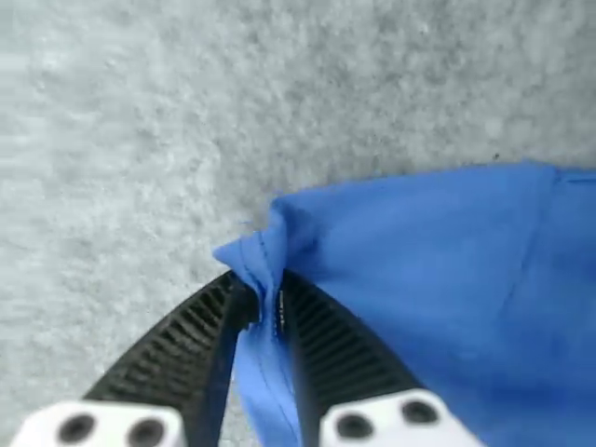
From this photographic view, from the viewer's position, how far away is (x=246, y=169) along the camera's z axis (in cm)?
13.1

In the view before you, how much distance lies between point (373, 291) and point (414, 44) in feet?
0.250

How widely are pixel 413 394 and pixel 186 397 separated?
0.044 m

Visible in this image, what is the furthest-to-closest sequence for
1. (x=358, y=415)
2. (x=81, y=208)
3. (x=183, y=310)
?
(x=81, y=208) > (x=183, y=310) > (x=358, y=415)

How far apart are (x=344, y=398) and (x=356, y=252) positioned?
57mm

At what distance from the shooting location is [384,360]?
0.094 m

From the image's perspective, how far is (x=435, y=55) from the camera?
0.370 ft

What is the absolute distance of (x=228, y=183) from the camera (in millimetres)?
133

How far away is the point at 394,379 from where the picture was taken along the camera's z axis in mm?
88

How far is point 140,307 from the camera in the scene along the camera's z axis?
15.7 centimetres

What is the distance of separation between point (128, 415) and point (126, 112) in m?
0.086

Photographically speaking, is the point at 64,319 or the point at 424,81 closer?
the point at 424,81

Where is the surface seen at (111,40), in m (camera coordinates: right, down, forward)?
(-0.050, -0.049, 0.117)

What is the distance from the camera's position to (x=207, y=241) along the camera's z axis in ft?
0.468

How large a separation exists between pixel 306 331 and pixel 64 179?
3.66 inches

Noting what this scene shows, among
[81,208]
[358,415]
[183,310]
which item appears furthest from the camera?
[81,208]

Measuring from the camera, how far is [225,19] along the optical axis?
0.370ft

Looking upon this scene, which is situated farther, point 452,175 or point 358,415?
point 452,175

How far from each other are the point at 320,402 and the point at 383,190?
6.8cm

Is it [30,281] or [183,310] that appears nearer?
[183,310]

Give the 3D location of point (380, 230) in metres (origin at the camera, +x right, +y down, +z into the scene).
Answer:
(0.027, 0.004, 0.132)

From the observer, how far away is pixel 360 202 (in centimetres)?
13.0

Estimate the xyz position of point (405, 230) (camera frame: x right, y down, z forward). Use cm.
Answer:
(3.5, 0.4, 13.2)
